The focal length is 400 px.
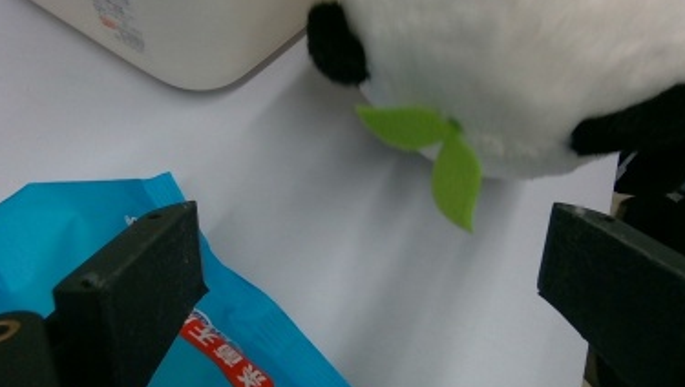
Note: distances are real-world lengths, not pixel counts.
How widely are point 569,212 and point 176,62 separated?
6.71 inches

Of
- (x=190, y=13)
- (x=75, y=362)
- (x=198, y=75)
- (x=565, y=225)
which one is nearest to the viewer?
(x=75, y=362)

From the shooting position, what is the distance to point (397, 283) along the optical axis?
0.580 feet

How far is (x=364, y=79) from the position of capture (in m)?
0.141

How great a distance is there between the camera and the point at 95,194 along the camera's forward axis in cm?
11.6

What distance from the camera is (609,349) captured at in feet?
0.249

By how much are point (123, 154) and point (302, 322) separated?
0.380 ft

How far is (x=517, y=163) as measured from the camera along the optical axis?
13.7 cm

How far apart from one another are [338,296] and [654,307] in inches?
4.69

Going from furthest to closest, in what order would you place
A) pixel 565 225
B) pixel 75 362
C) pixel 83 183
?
1. pixel 83 183
2. pixel 565 225
3. pixel 75 362

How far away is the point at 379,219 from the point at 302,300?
53 millimetres

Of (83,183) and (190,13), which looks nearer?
(83,183)

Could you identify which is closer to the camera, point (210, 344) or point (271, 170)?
point (210, 344)

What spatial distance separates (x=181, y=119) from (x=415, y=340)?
155mm

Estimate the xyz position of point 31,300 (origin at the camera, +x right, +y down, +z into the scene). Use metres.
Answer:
(-0.074, 0.026, 0.093)

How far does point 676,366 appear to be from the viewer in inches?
2.48

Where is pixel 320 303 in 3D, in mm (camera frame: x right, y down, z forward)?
(-9, 46, 167)

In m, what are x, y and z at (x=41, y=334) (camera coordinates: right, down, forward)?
(-0.042, 0.020, 0.054)

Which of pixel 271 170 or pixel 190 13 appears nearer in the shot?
pixel 190 13

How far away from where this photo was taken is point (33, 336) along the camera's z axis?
5.4 cm

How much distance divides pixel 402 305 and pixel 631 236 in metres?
0.110

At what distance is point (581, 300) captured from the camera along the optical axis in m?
0.082

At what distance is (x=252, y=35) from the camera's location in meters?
0.188
